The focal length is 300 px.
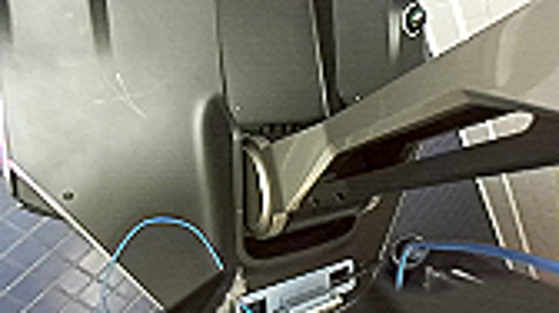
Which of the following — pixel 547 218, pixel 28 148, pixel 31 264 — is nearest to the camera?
pixel 28 148

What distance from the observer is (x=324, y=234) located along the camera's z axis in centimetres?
45.8

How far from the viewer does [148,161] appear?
343mm

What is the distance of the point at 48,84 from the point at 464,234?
1.555m

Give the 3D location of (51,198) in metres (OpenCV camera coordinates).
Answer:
(-0.223, 0.033, 0.297)

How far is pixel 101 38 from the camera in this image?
31.5cm

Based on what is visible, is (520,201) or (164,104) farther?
(520,201)

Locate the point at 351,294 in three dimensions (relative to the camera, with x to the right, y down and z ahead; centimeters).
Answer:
(12.7, 21.8, 50.1)

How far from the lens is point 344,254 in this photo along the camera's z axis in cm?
49.8

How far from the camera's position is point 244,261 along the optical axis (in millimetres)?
379

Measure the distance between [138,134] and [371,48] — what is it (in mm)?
401

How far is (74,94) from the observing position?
30.5cm

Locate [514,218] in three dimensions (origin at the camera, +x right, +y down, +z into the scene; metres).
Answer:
(1.086, 0.242, 1.347)

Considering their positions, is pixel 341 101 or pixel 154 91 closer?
pixel 154 91

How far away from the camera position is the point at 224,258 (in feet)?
1.262

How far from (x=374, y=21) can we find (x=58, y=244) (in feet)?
2.326

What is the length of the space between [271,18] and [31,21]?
0.298 m

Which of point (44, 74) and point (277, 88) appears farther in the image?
point (277, 88)

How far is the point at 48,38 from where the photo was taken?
29.3cm

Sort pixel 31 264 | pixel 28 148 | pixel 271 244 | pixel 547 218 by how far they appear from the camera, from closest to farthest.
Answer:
pixel 28 148, pixel 271 244, pixel 31 264, pixel 547 218

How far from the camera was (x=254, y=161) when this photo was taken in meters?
0.338

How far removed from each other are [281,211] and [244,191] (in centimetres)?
6.7

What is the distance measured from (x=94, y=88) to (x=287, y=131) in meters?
0.260
